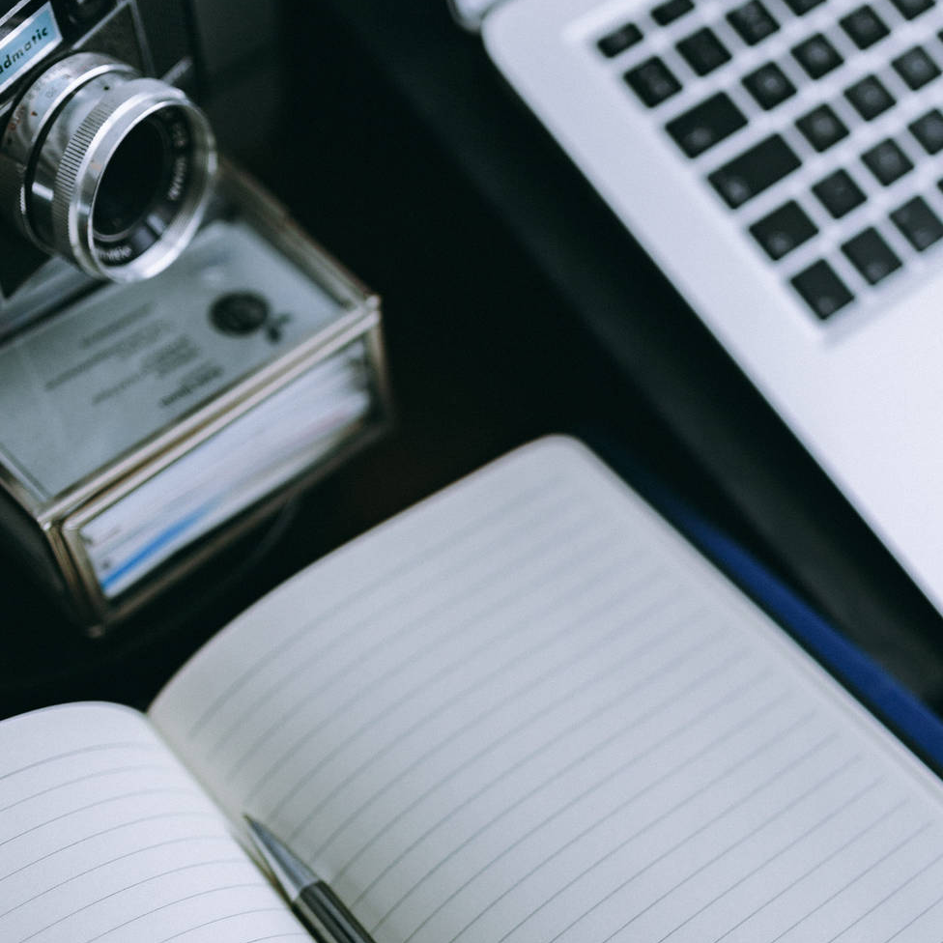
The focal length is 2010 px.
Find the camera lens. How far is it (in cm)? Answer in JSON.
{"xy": [132, 181], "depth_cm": 51.8}
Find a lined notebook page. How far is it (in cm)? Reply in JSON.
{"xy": [637, 865], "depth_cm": 49.2}
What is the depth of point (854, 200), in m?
0.568
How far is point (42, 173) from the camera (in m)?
0.493
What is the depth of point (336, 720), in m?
0.515
